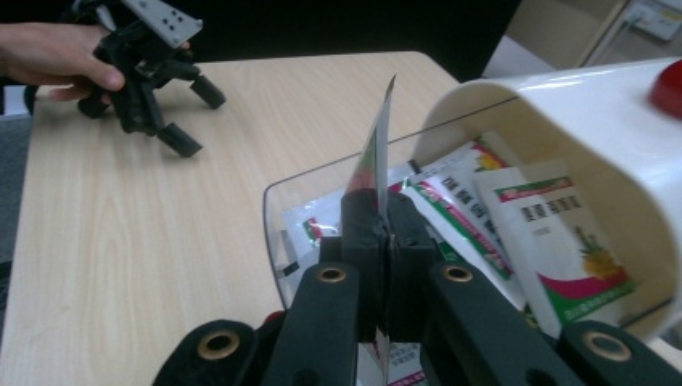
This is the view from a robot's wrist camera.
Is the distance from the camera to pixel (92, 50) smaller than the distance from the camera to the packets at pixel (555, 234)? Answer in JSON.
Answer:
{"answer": false}
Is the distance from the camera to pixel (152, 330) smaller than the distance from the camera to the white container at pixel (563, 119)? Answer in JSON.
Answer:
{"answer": false}
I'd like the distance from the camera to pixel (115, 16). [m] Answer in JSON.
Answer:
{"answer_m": 0.333}
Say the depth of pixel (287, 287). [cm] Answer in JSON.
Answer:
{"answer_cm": 17.0}
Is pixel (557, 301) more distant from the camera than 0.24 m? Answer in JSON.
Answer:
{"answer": false}
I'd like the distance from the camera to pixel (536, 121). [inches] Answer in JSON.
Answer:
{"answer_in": 7.8}
